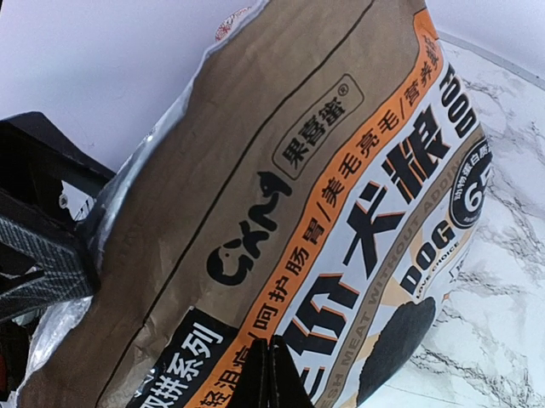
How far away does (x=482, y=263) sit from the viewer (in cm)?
26.1

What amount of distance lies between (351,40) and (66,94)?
2.188 feet

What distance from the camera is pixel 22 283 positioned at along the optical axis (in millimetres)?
68

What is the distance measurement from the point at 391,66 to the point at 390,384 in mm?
314

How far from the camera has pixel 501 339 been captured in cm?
21.9

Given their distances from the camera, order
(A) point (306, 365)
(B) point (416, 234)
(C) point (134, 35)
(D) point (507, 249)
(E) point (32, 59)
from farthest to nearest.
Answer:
(C) point (134, 35) > (E) point (32, 59) > (D) point (507, 249) > (B) point (416, 234) > (A) point (306, 365)

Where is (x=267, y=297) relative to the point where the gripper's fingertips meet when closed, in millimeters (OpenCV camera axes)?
(0, -18, 7)

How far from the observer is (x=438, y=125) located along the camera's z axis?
0.425 feet

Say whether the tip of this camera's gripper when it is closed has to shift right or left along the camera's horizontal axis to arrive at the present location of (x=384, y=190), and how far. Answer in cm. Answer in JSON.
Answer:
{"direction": "right", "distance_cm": 5.4}

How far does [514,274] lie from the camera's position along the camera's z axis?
236mm

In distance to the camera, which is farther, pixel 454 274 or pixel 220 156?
pixel 454 274

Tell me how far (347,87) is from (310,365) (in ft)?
0.400

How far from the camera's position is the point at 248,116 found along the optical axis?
8.1 centimetres

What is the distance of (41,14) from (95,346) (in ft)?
2.155

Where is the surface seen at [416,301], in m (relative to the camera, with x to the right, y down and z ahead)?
(0.107, 0.071, 0.181)

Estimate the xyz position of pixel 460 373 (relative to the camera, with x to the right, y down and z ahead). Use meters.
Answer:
(0.210, 0.185, 0.229)

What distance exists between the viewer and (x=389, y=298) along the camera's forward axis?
15.6 centimetres

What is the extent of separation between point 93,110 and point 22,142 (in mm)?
618

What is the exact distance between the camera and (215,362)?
0.306 feet

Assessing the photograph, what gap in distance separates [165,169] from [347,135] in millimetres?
66

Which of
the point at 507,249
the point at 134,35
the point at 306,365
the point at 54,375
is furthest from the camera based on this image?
the point at 134,35

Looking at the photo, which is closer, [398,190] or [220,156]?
[220,156]

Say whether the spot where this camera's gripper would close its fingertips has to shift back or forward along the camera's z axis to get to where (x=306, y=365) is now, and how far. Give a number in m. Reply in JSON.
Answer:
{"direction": "forward", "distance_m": 0.029}

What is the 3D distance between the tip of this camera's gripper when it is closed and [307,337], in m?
0.032

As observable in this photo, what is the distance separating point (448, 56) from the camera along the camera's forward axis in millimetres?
364

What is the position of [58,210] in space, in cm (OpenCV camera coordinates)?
(-9.0, 0.4, 10.7)

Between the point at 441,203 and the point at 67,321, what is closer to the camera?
the point at 67,321
